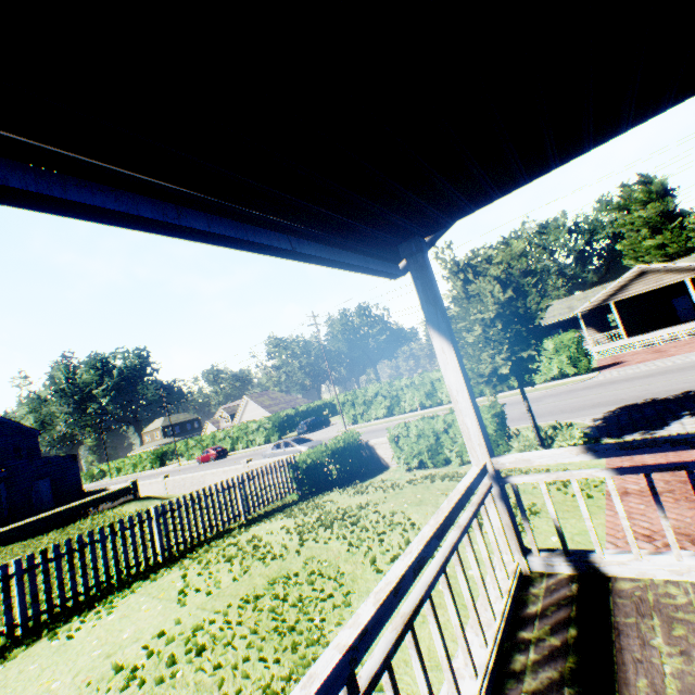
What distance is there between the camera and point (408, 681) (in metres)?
3.36

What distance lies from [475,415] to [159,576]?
23.6ft

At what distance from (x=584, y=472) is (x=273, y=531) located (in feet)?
23.2

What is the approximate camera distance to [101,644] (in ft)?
15.9

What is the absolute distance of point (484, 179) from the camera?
291 centimetres

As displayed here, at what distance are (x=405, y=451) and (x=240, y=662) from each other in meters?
9.45

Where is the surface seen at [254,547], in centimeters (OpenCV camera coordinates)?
(-186, 402, 698)

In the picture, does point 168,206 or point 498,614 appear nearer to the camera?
point 168,206

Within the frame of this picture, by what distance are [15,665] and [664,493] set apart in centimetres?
1048

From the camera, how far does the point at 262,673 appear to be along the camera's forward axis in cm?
387

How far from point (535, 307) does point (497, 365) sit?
1.93 metres

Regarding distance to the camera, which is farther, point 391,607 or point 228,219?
point 228,219

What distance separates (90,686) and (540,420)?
51.9 ft

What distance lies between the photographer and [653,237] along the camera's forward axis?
64250 millimetres

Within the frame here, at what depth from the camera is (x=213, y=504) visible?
9469 mm

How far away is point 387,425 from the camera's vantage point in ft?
94.0

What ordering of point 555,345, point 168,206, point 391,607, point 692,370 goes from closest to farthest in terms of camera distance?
point 391,607, point 168,206, point 692,370, point 555,345

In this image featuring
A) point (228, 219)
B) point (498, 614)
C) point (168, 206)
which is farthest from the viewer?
point (498, 614)

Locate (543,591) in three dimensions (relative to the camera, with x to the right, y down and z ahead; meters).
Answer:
(1.70, 2.12, 3.02)

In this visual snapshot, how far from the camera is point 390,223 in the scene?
320cm

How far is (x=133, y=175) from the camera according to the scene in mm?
1778

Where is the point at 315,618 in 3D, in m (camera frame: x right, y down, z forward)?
(-0.42, 3.55, 4.55)

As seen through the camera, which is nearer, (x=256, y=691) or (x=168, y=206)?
(x=168, y=206)
